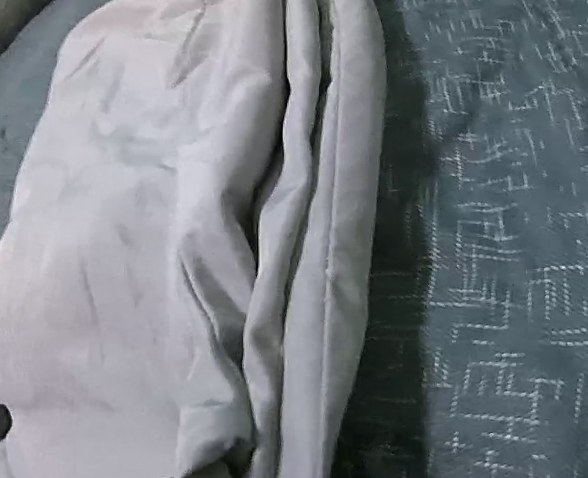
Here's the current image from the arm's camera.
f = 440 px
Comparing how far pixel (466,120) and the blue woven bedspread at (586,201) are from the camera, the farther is pixel (466,120).
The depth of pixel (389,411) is 4.9 inches.
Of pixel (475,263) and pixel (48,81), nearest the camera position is pixel (475,263).
